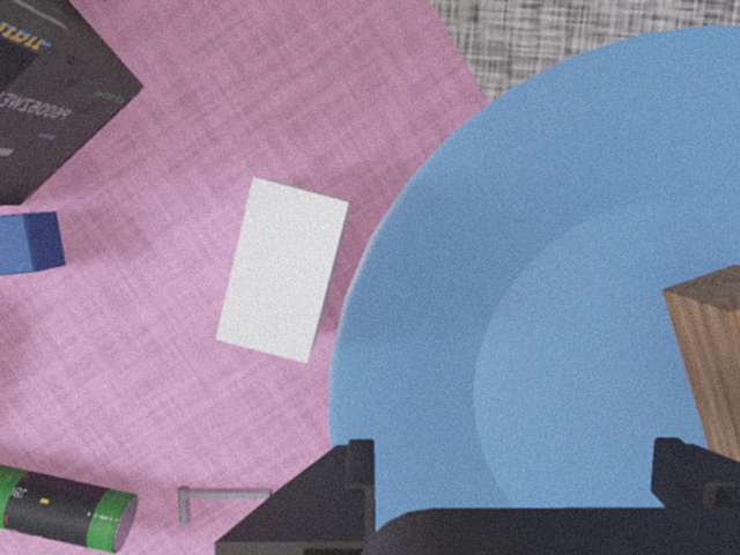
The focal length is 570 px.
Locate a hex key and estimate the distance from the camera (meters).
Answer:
[214, 494], 0.217 meters

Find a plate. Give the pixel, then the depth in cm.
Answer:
(546, 285), 20.4 cm

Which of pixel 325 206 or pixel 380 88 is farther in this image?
pixel 380 88

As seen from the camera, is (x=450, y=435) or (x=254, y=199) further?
(x=450, y=435)

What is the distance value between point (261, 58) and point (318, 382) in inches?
4.65

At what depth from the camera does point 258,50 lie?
0.197m

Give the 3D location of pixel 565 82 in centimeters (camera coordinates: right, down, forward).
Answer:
(6.1, -6.1, 17.8)

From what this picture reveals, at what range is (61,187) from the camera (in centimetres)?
20.5

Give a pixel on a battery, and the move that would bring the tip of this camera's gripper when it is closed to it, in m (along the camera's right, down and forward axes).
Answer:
(65, 510), offset (-0.145, 0.035, 0.058)

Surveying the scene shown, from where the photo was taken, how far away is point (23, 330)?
21.3 cm

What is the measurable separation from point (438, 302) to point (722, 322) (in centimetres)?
8.6

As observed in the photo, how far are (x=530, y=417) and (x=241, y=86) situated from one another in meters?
0.159

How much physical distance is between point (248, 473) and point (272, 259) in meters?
0.097

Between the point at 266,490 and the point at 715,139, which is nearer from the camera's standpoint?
the point at 715,139

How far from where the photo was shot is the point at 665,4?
0.638 feet

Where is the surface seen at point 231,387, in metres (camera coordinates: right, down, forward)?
(-0.052, 0.042, 0.215)

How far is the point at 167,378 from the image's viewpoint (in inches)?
8.46

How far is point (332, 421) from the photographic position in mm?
194

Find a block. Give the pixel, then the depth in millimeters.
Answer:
[283, 268], 171 millimeters

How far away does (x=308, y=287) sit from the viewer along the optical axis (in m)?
0.172

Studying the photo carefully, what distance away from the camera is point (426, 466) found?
20.7 centimetres
